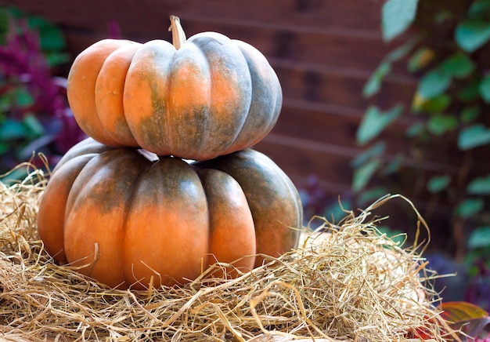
Operator: Tell me the distance between the camera and the stack of pumpkin near x=155, y=172.
(1) 20.5 inches (2) 72.2 inches (3) 135.4 inches (4) 38.5 inches
Robot: (4)
Operator: Checking: how far is the bottom pumpkin near x=164, y=213 from my camera right now?
(1) 270.1 inches (2) 37.2 inches (3) 72.1 inches (4) 139.5 inches
Robot: (2)
Operator: I'd like to know the distance between the top pumpkin near x=175, y=95 and the stack of pumpkin near x=155, y=172.
(1) 3.9 inches (2) 2.0 inches
Robot: (1)
Operator: Distance of the top pumpkin near x=175, y=95 from the lens?
(1) 66.3 inches (2) 37.1 inches (3) 118.7 inches
Robot: (2)
Operator: Please give distance of pixel x=177, y=234 from the bottom pumpkin near x=164, y=213.
(1) 1.1 inches (2) 1.5 inches
Robot: (1)
Operator: how far is it pixel x=352, y=274 to pixel x=261, y=168
(1) 7.0 inches (2) 11.1 inches
Robot: (1)
